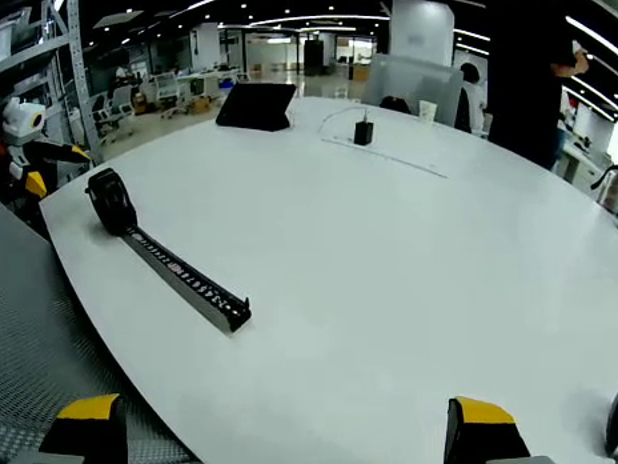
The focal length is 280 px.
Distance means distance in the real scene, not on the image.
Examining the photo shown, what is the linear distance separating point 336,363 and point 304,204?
23.4 centimetres

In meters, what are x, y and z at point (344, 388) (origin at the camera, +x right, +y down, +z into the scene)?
(0.028, 0.113, 0.182)

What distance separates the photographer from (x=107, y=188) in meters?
0.31

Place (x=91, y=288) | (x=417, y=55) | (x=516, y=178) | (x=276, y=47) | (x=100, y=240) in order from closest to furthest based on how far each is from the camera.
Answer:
(x=91, y=288) < (x=100, y=240) < (x=516, y=178) < (x=417, y=55) < (x=276, y=47)

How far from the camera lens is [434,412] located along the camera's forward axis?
0.16 metres

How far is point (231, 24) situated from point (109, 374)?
236.02 inches

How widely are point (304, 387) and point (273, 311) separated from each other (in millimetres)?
77

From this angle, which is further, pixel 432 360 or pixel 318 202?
pixel 318 202

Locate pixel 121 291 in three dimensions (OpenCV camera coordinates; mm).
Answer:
(-193, 58, 241)

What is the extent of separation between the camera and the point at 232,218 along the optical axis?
353 mm

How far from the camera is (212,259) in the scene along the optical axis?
0.946ft

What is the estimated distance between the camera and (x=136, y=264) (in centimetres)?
27.4

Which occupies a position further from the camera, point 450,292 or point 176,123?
point 176,123

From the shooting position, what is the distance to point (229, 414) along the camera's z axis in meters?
0.16

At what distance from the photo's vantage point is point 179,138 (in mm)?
666

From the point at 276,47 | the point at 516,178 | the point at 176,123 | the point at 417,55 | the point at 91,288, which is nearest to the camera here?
the point at 91,288

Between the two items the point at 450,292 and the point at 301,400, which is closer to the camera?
the point at 301,400

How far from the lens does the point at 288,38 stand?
4.74 metres

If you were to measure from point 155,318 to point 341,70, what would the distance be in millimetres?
5989

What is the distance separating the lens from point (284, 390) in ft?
0.59

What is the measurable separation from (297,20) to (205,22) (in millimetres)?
1791

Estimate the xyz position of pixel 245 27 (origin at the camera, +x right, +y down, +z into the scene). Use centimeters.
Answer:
(-113.0, -408.9, 440.7)

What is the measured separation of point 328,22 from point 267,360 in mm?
6111
